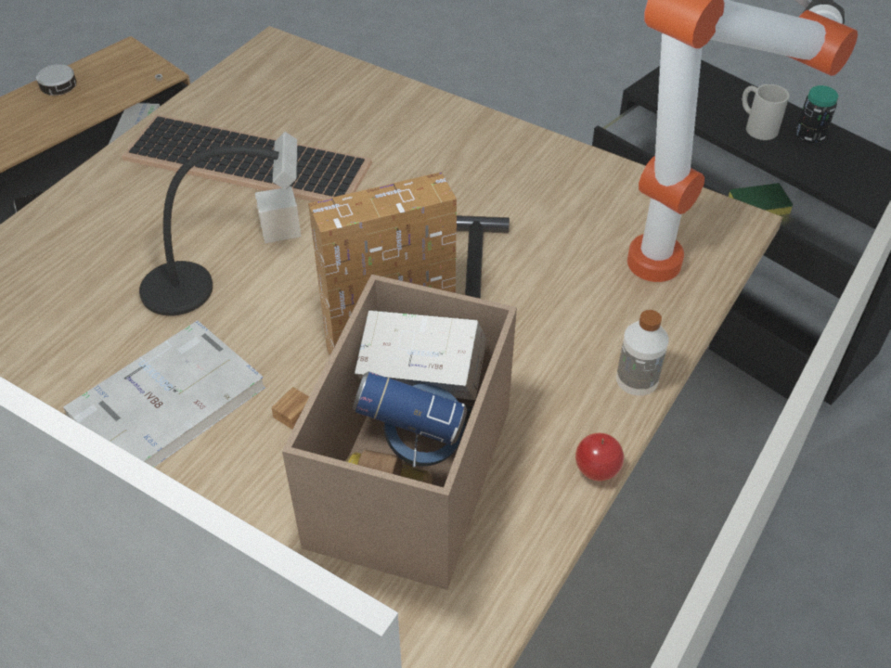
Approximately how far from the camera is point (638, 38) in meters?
3.326

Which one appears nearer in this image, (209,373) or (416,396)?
(416,396)

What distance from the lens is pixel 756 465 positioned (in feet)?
3.548

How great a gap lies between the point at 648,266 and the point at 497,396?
443 millimetres

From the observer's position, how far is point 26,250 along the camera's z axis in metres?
1.718

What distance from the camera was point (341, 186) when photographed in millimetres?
1801

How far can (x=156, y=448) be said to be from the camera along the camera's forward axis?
1419mm

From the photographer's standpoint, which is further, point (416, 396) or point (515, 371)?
point (515, 371)

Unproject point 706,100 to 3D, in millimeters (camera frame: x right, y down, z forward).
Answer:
(568, -508, 2240)

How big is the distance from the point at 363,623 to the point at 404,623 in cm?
59.2

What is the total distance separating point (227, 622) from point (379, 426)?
611 millimetres

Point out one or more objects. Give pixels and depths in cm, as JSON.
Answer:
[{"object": "bottle", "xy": [642, 354], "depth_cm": 144.9}, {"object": "book", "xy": [168, 395], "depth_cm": 148.1}]

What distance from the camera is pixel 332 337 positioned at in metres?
1.473

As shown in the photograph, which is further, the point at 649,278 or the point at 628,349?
the point at 649,278

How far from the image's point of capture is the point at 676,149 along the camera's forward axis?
1.471 meters

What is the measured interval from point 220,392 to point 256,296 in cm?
22.0

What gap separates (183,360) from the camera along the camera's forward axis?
1525mm

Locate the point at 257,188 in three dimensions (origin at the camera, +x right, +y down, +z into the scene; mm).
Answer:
(-332, -256, 1817)
